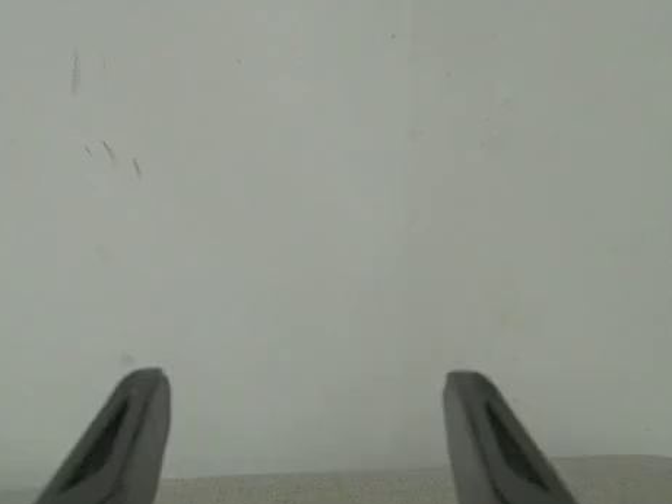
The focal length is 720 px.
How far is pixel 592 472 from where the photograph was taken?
48.3cm

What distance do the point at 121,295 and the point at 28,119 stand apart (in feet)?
0.470

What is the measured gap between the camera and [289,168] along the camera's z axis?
526mm

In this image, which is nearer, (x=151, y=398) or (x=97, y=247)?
(x=151, y=398)

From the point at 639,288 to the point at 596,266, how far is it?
0.041m

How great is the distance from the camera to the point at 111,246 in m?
0.535

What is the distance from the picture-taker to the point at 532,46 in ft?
1.678

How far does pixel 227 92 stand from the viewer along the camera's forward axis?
507mm

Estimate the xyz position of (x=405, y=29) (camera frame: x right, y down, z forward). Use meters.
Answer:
(0.046, -0.149, 0.503)

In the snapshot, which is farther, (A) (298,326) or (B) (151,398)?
(A) (298,326)

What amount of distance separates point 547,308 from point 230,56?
1.003 feet

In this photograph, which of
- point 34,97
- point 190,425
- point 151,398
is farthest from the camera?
point 190,425

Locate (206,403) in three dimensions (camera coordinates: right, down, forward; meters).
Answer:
(-0.106, 0.125, 0.578)

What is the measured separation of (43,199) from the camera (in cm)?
52.1

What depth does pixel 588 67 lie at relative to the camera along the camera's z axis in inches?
20.40

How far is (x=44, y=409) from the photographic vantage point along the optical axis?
57.2cm

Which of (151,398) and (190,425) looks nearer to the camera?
(151,398)

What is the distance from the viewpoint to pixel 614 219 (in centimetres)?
55.3

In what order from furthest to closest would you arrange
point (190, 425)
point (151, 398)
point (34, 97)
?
point (190, 425) > point (34, 97) > point (151, 398)

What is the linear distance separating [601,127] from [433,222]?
0.136 meters

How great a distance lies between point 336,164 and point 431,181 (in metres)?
0.071

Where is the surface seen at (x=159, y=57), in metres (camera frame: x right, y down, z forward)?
(-0.121, -0.132, 0.498)

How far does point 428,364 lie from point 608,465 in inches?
6.02
